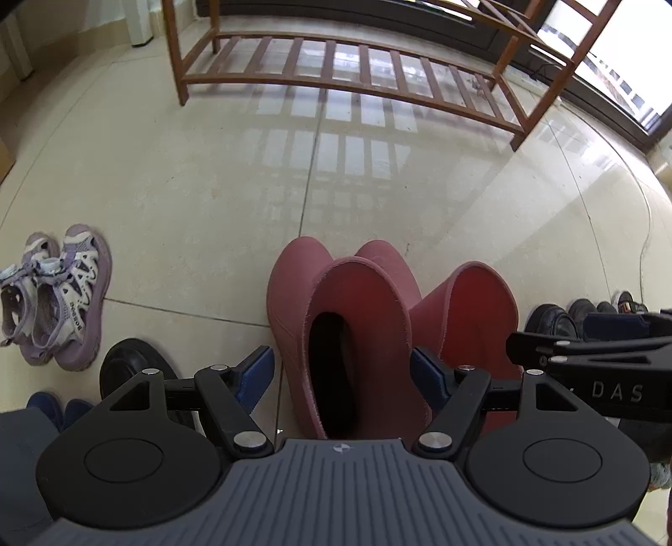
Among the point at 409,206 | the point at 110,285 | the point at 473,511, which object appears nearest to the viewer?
the point at 473,511

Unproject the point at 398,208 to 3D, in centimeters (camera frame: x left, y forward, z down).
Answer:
(-7.9, 44.6, -9.8)

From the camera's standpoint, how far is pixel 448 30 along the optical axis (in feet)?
2.217

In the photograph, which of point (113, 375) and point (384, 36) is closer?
point (113, 375)

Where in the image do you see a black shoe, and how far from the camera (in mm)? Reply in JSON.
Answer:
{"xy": [130, 361], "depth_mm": 255}

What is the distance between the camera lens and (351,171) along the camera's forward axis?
45.8 centimetres

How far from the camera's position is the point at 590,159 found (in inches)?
25.94

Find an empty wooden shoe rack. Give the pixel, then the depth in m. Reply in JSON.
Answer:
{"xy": [336, 80], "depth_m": 0.471}

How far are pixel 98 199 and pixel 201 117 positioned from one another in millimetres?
226

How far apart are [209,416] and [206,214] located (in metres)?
0.374

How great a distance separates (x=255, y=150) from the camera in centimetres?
44.7

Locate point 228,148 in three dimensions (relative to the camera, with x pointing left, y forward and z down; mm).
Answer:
(180, 442, -199)

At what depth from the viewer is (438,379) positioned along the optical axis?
0.107m

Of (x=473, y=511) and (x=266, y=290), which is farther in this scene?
(x=266, y=290)

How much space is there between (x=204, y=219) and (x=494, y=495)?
1.394 ft

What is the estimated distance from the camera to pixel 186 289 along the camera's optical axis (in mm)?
350

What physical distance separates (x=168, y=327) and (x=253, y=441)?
32.8 cm

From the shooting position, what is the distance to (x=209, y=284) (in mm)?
358

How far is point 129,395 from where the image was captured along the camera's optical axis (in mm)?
74
